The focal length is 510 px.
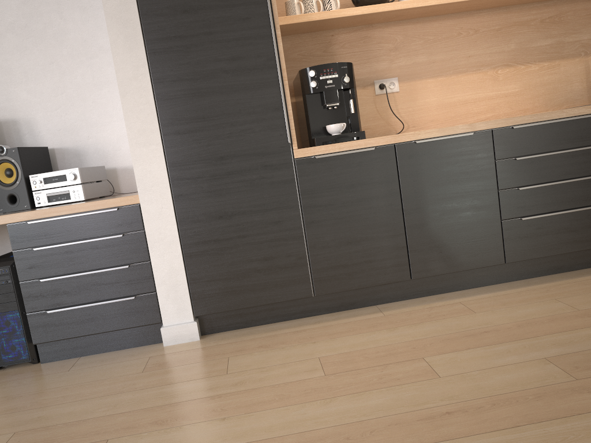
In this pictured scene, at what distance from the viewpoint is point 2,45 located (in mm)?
2847

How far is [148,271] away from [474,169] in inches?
66.3

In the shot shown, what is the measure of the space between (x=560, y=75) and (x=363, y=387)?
2460mm

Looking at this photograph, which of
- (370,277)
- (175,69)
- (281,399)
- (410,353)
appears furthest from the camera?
(370,277)

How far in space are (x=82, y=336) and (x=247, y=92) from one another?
1.43 m

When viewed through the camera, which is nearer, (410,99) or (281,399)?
(281,399)

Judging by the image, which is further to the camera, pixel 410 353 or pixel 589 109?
pixel 589 109

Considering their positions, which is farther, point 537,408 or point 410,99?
point 410,99

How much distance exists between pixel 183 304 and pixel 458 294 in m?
1.39

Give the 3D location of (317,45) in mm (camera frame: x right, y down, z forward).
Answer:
(130, -1030, 2999)

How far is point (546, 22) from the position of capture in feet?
10.2

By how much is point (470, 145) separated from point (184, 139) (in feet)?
4.58

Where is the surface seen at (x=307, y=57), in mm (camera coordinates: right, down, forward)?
(69, -960, 3002)

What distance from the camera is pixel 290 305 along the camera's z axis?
260cm

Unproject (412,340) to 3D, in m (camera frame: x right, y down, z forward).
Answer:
(0.49, 0.49, 2.12)

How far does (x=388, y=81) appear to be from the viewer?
305cm

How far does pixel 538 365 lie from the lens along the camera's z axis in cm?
173

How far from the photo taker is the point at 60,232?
2.41 meters

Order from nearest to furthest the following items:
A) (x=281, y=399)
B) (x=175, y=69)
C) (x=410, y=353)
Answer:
(x=281, y=399) → (x=410, y=353) → (x=175, y=69)

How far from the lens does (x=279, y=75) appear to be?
241 centimetres

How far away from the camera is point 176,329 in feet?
8.18

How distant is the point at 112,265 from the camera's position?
8.04 feet

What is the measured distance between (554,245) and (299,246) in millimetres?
1320
